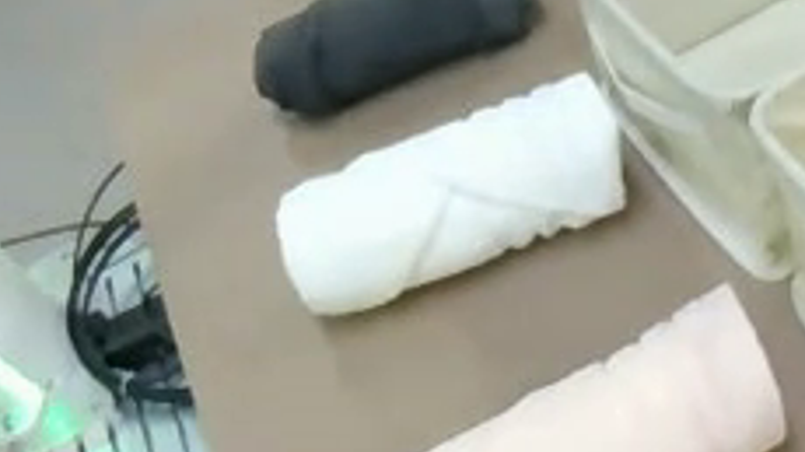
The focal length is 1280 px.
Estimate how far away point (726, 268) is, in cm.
72.2
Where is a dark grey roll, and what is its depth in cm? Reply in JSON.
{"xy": [446, 5], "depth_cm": 87.4}
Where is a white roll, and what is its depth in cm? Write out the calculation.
Location: (516, 173)
Opposite edges: (284, 264), (617, 134)
Apparent size = sqrt((617 - 284)^2 + (264 - 134)^2) = 357 px
True size ≈ 20.9 cm
Depth = focal length * true size / apparent size = 1280 * 20.9 / 357 = 74.9 cm
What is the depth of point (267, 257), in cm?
84.4
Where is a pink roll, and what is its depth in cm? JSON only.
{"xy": [610, 450], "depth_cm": 59.0}
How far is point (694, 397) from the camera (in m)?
0.593
